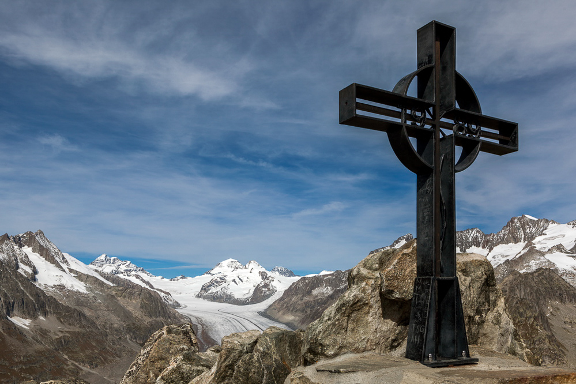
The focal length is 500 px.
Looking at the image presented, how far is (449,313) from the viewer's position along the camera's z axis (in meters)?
10.4

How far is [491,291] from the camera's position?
1306cm

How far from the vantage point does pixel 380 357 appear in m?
10.6

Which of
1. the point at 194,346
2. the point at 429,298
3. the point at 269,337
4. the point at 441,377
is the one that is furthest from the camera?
the point at 194,346

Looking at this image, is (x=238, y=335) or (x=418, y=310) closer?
(x=418, y=310)

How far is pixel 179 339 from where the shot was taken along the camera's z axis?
1595 cm

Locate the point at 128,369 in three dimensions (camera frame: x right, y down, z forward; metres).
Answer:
(-4.93, 5.51, 15.48)

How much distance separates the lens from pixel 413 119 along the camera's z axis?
10.8 m

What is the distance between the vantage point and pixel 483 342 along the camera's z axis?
1239cm

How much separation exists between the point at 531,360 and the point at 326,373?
7779mm

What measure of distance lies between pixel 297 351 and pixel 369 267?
8.93 feet

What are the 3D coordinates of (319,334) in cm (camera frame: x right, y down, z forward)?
(71, 318, 1112)

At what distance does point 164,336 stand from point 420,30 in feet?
38.3

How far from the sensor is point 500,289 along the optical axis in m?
14.1

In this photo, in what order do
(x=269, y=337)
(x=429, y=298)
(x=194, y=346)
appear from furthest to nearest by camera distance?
(x=194, y=346), (x=269, y=337), (x=429, y=298)

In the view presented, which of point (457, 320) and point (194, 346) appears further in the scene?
point (194, 346)

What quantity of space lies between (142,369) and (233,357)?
4.99m

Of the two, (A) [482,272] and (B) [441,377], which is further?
(A) [482,272]

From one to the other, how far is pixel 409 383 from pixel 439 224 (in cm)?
354

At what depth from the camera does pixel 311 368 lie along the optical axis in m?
10.3

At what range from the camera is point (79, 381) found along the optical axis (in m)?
15.1

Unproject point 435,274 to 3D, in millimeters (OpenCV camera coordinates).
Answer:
(3023, 1689, 10266)

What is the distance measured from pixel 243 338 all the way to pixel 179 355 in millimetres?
2161
